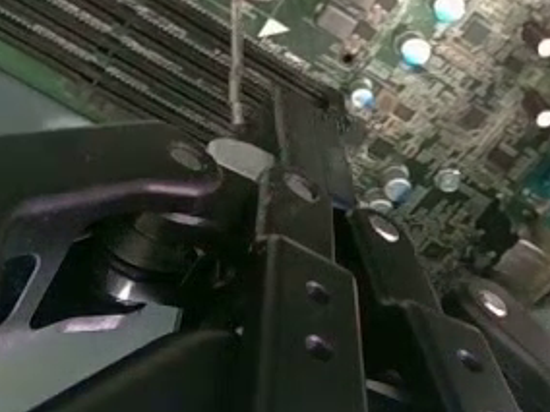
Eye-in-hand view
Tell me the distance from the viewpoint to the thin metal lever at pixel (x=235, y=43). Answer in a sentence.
The distance between the lens and the thin metal lever at pixel (x=235, y=43) is 0.218 meters.
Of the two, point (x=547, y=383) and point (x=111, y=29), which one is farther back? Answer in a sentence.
Of point (x=547, y=383) and point (x=111, y=29), the one sitting further away is point (x=111, y=29).
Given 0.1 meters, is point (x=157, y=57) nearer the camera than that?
no
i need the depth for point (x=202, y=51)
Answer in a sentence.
The distance from the camera to point (x=202, y=51) is 0.223 meters.
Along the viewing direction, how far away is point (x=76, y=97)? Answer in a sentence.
The camera sees point (x=76, y=97) at a depth of 0.229 meters.
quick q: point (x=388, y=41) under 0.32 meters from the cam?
yes
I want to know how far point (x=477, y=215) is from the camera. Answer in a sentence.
In camera coordinates, point (x=477, y=215) has a depth of 0.255 meters.
